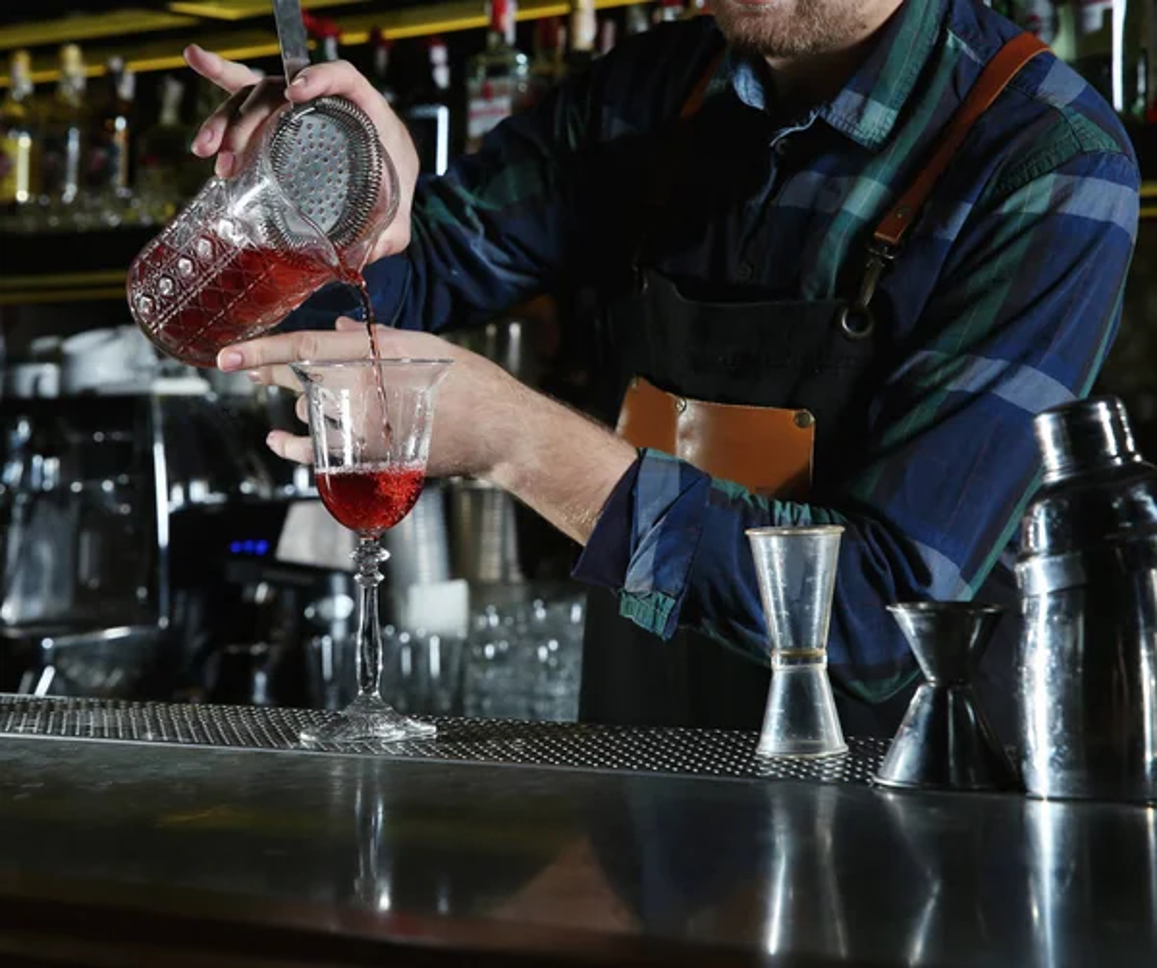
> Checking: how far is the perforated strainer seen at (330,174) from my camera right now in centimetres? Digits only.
134
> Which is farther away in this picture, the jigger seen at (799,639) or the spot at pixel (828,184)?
spot at pixel (828,184)
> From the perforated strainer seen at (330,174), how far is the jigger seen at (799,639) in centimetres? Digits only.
36
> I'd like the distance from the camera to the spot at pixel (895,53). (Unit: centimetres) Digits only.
148
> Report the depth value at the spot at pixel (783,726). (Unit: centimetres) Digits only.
115
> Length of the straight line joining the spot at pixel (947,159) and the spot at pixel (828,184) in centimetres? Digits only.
8
